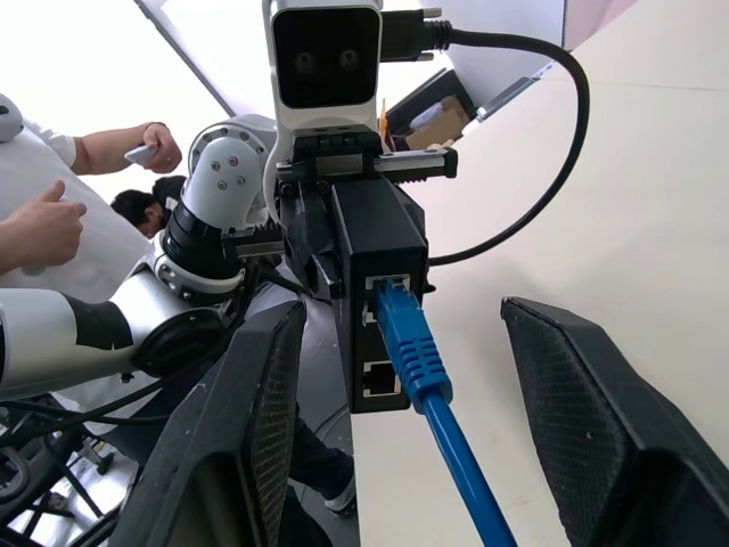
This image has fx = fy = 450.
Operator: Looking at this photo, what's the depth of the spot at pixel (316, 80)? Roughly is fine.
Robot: 17 cm
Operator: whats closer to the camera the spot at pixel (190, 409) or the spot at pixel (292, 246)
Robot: the spot at pixel (190, 409)
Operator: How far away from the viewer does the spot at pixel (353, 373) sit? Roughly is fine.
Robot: 14 cm
